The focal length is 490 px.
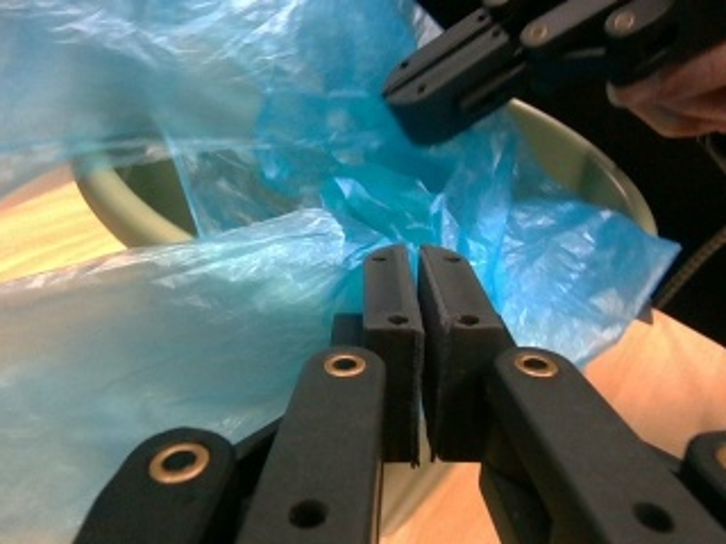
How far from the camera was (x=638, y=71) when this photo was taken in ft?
0.453

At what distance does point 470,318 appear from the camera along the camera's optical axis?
0.082 meters

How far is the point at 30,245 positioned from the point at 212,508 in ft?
1.389

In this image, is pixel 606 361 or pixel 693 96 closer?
pixel 693 96

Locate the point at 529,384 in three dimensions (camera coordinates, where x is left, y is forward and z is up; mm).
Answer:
(-23, 68, -16)

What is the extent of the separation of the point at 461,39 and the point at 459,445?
0.121 m

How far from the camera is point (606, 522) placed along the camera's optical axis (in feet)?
0.153

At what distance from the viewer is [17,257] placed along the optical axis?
1.238 ft

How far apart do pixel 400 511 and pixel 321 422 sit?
0.826 ft

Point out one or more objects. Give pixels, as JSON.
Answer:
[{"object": "bag", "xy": [225, 295]}]

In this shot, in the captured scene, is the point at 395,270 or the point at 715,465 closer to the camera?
the point at 715,465

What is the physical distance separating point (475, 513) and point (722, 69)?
251 mm

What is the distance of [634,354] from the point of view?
0.418 metres

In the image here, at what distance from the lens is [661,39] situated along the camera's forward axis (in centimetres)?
13.5

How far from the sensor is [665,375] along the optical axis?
0.406m

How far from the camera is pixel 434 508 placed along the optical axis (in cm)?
28.6

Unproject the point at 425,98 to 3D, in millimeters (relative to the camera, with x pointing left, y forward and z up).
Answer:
(-19, 149, 53)

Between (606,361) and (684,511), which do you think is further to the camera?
(606,361)
